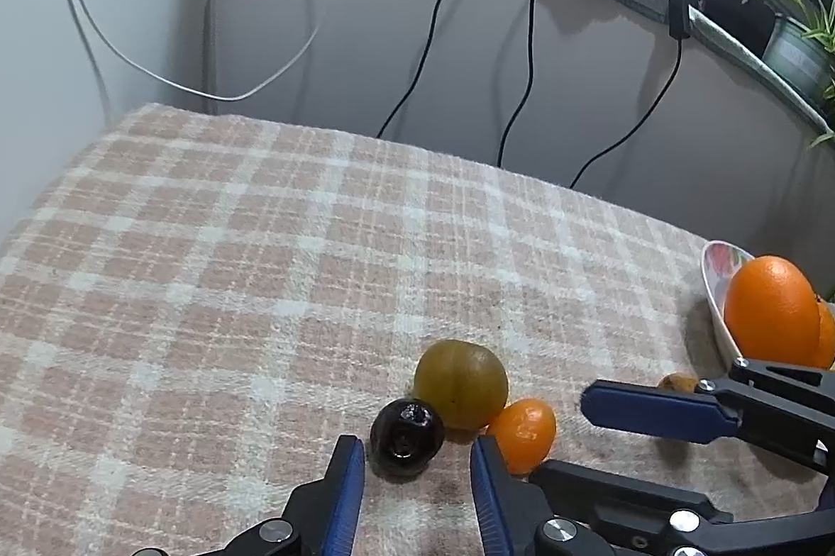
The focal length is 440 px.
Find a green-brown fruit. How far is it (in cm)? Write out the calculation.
Location: (460, 378)
Edges: (427, 348), (495, 415)
Apparent span = √((495 - 427)² + (415 - 348)²) = 95 px
Actual span ≈ 3.3 cm
Depth = focal length × actual span / apparent span = 440 × 3.3 / 95 = 15.3 cm
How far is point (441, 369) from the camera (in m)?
0.14
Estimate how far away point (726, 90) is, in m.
0.37
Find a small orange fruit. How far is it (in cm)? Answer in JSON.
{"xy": [523, 429], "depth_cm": 14.3}
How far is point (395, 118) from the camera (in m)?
0.43
